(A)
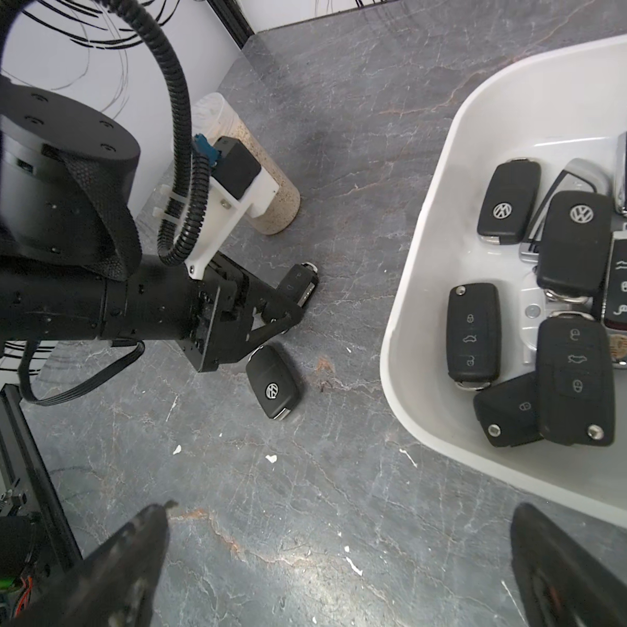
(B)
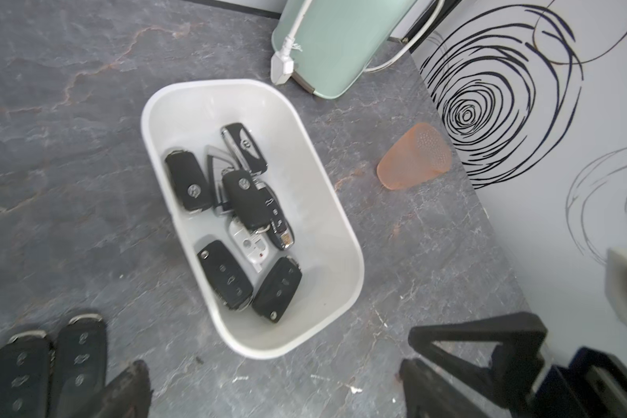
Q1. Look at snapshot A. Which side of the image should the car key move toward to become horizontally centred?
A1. Left.

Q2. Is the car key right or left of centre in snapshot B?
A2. Left.

